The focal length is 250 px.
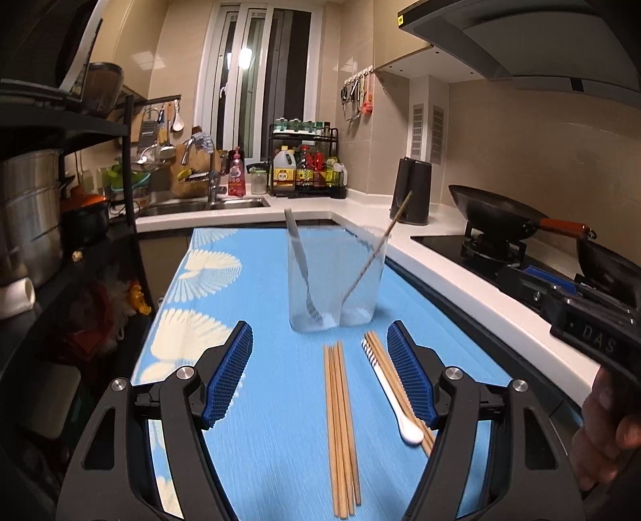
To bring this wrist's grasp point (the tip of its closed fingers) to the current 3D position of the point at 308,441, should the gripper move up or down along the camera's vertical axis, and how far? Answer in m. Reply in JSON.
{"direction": "down", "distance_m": 0.149}

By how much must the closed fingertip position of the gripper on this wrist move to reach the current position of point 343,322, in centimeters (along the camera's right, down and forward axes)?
(3.6, 6.5, 26.0)

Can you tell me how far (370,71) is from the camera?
0.924 metres

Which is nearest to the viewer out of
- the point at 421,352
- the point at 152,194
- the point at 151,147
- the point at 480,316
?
the point at 421,352

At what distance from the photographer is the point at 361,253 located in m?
0.352

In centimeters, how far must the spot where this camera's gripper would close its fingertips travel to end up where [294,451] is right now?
16.6

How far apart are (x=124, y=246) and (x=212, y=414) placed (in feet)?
3.216

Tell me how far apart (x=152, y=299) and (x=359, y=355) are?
943mm

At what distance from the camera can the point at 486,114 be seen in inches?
29.56

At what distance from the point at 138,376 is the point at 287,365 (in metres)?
0.208

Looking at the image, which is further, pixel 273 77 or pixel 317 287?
pixel 273 77

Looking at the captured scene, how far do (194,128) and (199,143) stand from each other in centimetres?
30.1

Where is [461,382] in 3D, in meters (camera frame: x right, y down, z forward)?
(0.049, 0.042, 0.068)

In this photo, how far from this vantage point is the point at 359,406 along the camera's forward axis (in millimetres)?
245

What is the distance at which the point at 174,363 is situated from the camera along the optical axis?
27.0 cm

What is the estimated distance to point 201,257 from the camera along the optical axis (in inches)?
23.37

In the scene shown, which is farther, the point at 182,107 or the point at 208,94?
the point at 208,94

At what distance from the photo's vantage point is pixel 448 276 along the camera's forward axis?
1.514ft

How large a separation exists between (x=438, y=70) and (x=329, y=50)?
2.732 feet

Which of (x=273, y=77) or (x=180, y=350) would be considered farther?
(x=273, y=77)

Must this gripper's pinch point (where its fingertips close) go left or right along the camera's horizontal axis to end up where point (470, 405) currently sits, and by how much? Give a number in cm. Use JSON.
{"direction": "right", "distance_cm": 4.7}

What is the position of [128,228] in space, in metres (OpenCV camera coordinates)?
(-0.699, -0.117, 0.691)

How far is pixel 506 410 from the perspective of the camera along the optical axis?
5.5 cm

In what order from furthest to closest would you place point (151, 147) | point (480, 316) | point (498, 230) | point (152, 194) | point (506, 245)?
point (152, 194)
point (151, 147)
point (506, 245)
point (498, 230)
point (480, 316)

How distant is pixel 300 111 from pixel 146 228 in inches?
45.97

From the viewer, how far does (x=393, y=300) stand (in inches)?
18.28

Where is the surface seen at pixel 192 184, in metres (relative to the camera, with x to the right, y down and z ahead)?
(-0.698, -0.412, 1.165)
